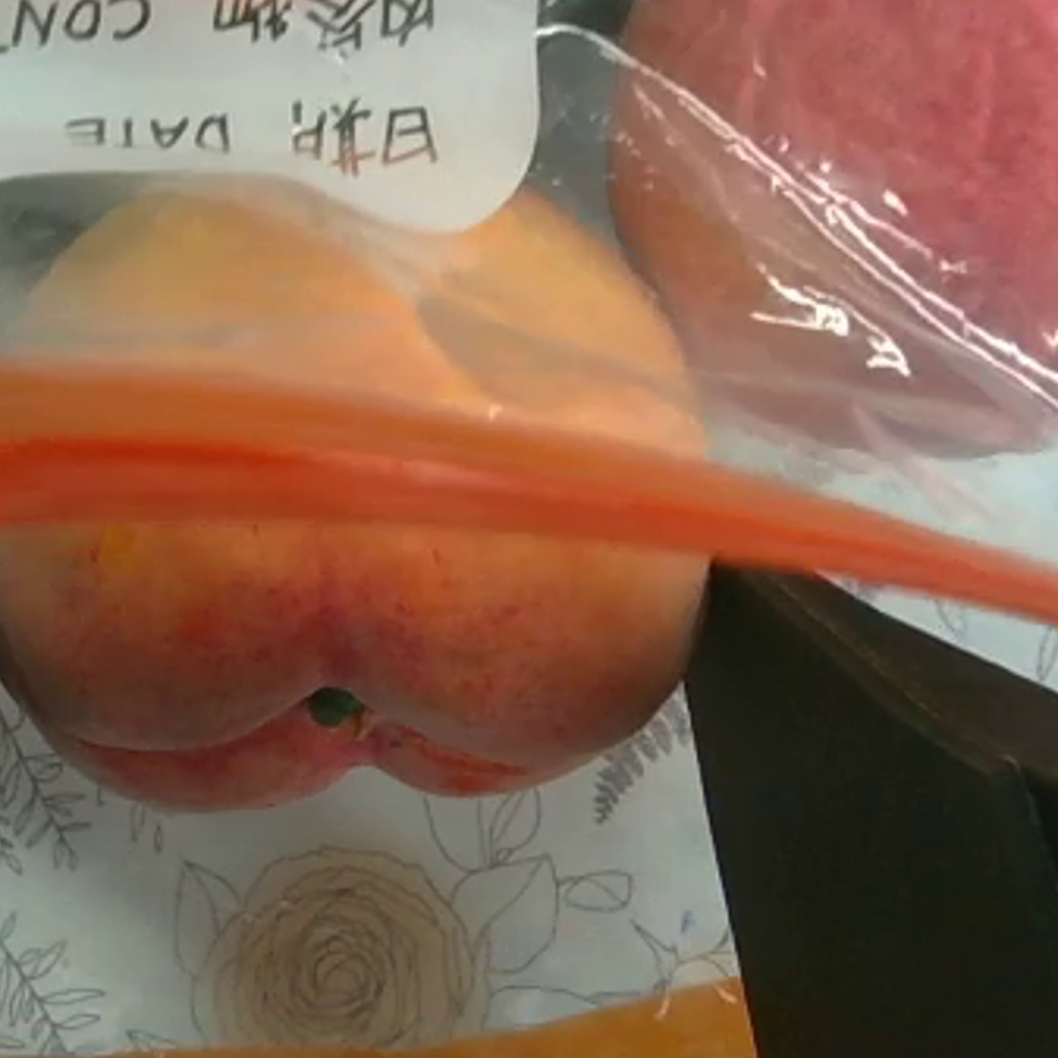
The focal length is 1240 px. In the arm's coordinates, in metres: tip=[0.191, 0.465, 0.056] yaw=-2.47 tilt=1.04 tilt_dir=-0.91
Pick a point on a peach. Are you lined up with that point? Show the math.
Peach: at (215, 663)
Spot straight below the gripper: (341, 545)
Error right in the image ≈ -0.012 m
Error up in the image ≈ -0.011 m
Image right, in the arm's axes = (cos(yaw), sin(yaw)) = (cos(-2.47), sin(-2.47)) = (-0.783, -0.622)
Image up, in the arm's axes = (-sin(yaw), cos(yaw)) = (0.622, -0.783)
Move = error right · image right + error up · image up = -0.012 · (-0.783, -0.622) + (-0.011) · (0.622, -0.783) = (0.003, 0.016) m
Goal = tip + move = (0.191, 0.465) + (0.003, 0.016) = (0.194, 0.481) m
Distance to move = √(0.003² + 0.016²) = 0.016 m
Lined up (within 0.02 m)? 0.016 < 0.02, so yes
